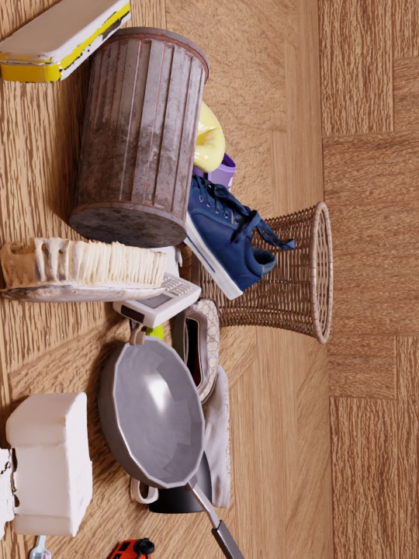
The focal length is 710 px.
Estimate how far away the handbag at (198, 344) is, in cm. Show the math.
Edge pixels: (200, 298), (200, 402)
Real span across the view ≈ 14.9 cm
Span in pixels = 402 − 298 = 104 px
Depth = focal length × real span / span in pixels = 710 × 14.9 / 104 = 101.7 cm
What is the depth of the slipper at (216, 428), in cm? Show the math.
Edge pixels: (218, 366), (221, 508)
Real span across the view ≈ 21.2 cm
Span in pixels = √((221 − 218)² + (508 − 366)²) = 142 px
Depth = focal length × real span / span in pixels = 710 × 21.2 / 142 = 106.0 cm
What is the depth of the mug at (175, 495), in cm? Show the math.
Edge pixels: (147, 507), (210, 475)
Real span across the view ≈ 9.1 cm
Span in pixels = √((210 − 147)² + (507 − 475)²) = 71 px
Depth = focal length × real span / span in pixels = 710 × 9.1 / 71 = 91.0 cm
